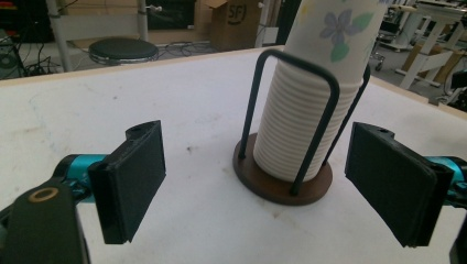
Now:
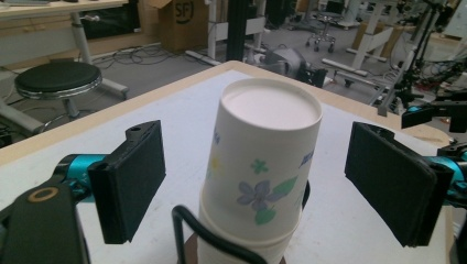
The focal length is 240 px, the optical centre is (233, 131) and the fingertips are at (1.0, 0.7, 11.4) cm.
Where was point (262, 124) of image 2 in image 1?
out of view
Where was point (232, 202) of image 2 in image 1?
[315, 39]
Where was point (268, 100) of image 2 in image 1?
out of view
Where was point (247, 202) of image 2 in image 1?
[328, 35]
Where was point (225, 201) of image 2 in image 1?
[308, 42]
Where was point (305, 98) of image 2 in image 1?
out of view
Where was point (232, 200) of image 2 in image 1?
[316, 36]
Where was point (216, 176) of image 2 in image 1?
[304, 20]
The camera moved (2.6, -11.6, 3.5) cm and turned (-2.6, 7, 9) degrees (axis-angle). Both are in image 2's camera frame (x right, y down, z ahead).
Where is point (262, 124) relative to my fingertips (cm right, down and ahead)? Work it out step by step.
In image 1: out of view, so can't triangulate
Estimated depth ≈ 11.3 cm
Right of the camera = (x − centre x) × depth ÷ focal length = (262 − 233) × 11.3 ÷ 240 = 1.4 cm
Down from the camera = (y − centre y) × depth ÷ focal length = (124 − 131) × 11.3 ÷ 240 = -0.3 cm
From the fingertips = (right, down, depth) − fingertips = (1.4, -0.3, 11.3) − (1.0, 0.7, 11.4) = (0.4, -1.0, -0.1) cm
If I closed now, would that point be between the fingertips? maybe
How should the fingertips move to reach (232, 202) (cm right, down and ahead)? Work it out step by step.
In image 1: (315, 39)
Lens distortion: small
With the camera's turn undone = (315, 39) rotated by (2.6, -7, -9) degrees = (269, 20)
Shift in y = 20 − 202 = -182 px
Pixels from centre = 20 − 131 = -111 px
Depth = (focal length × move down − pixels from centre × move ahead) ÷ shift = (240 × (-11.6) − (-111) × 3.5) ÷ (-182) = (-2784 − (-388.5)) ÷ (-182) = -2395.5 ÷ (-182) = 13.2 cm
Right of the camera = (x − centre x) × depth ÷ focal length = (232 − 233) × 13.2 ÷ 240 = -0.1 cm
Down from the camera = (y − centre y) × depth ÷ focal length = (202 − 131) × 13.2 ÷ 240 = 3.9 cm
From the fingertips = (right, down, depth) − fingertips = (-0.1, 3.9, 13.2) − (1.0, 0.7, 11.4) = (-1.1, 3.2, 1.8) cm
If I closed now, would that point be between the fingertips? no
